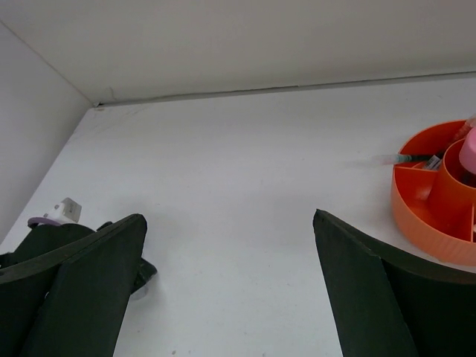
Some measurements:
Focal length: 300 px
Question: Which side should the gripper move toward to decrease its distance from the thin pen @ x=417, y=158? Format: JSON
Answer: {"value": "right"}

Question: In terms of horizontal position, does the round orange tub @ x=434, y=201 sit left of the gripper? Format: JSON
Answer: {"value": false}

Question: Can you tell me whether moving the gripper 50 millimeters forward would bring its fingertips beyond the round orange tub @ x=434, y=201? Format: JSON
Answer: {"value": false}

